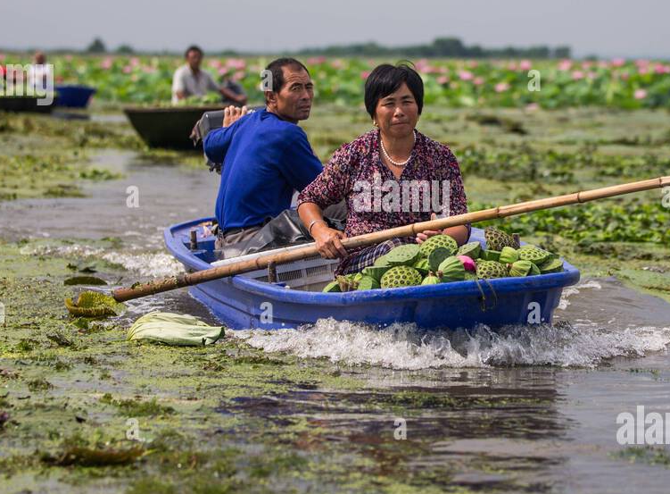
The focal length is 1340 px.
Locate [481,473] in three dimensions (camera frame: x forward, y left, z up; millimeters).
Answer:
(4563, -498, -772)

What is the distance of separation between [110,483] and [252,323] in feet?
8.49

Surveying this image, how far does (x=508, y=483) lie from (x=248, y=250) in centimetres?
310

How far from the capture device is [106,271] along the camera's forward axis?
906 centimetres

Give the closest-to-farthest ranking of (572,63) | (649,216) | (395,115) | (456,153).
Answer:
1. (395,115)
2. (649,216)
3. (456,153)
4. (572,63)

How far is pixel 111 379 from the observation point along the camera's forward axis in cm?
592

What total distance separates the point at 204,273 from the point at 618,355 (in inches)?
83.7

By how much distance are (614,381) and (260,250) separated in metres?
2.17

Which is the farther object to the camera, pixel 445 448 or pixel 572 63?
pixel 572 63

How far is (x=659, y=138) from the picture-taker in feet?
66.6

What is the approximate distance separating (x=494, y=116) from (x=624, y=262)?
53.5 feet

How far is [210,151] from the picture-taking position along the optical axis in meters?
7.86

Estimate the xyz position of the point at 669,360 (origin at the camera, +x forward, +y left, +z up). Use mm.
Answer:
(6373, -1603, -543)

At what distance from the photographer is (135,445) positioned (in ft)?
15.8

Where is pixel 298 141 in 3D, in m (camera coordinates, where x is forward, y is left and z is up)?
(7.14, 0.19, 0.56)

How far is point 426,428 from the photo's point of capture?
5141mm

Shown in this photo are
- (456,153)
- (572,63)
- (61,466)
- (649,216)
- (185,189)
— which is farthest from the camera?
(572,63)

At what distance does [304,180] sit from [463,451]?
2.77 metres

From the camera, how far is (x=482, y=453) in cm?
481

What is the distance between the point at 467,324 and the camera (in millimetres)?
6179

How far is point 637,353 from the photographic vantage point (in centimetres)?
651

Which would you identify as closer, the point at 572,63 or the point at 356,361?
the point at 356,361

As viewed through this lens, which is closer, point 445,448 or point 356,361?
point 445,448
